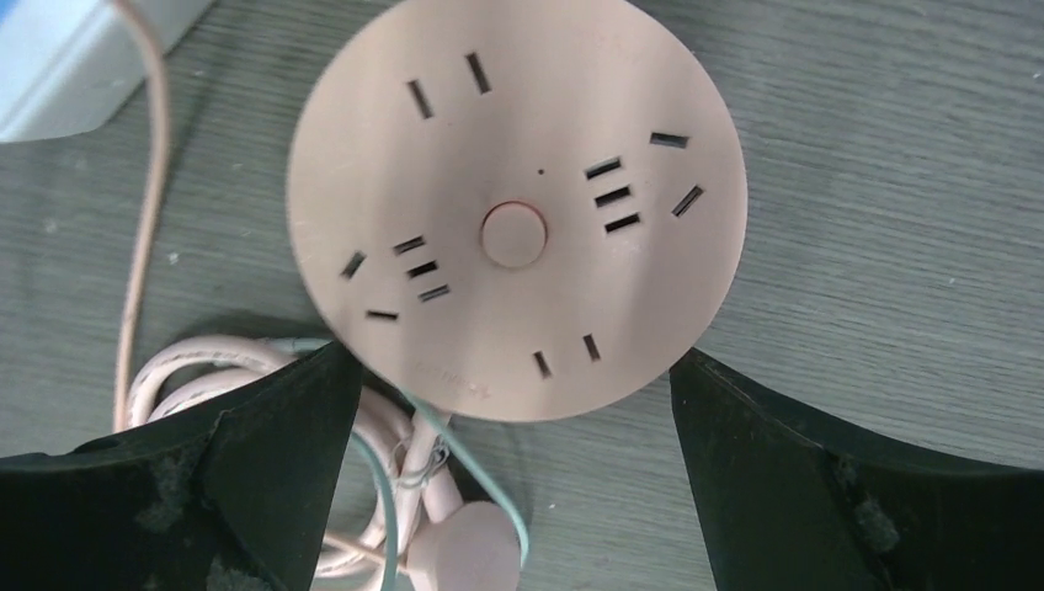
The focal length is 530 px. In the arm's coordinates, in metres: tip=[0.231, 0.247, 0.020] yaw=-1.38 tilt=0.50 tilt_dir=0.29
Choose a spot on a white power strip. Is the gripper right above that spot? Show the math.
White power strip: at (70, 62)
Going straight down, the gripper lands at: (513, 357)
Error right in the image ≈ -0.088 m
Error up in the image ≈ 0.075 m
Image right, in the arm's axes = (cos(yaw), sin(yaw)) = (cos(-1.38), sin(-1.38)) = (0.190, -0.982)
Image up, in the arm's axes = (-sin(yaw), cos(yaw)) = (0.982, 0.190)
Move = error right * image right + error up * image up = -0.088 * (0.190, -0.982) + 0.075 * (0.982, 0.190) = (0.057, 0.101) m
New position = tip + move = (0.231, 0.247) + (0.057, 0.101) = (0.288, 0.348) m
Distance to move = sqrt(0.057^2 + 0.101^2) = 0.116 m
Lined up (within 0.02 m)? 0.116 >= 0.02, so no
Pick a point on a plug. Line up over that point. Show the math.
Plug: at (465, 554)
Going straight down, the gripper lands at: (513, 357)
Error right in the image ≈ -0.015 m
Error up in the image ≈ -0.066 m
Image right, in the arm's axes = (cos(yaw), sin(yaw)) = (cos(-1.38), sin(-1.38)) = (0.190, -0.982)
Image up, in the arm's axes = (-sin(yaw), cos(yaw)) = (0.982, 0.190)
Move = error right * image right + error up * image up = -0.015 * (0.190, -0.982) + (-0.066) * (0.982, 0.190) = (-0.068, 0.002) m
New position = tip + move = (0.231, 0.247) + (-0.068, 0.002) = (0.163, 0.249) m
Distance to move = sqrt((-0.068)^2 + 0.002^2) = 0.068 m
Lined up to begin with (within 0.02 m)? 0.068 >= 0.02, so no
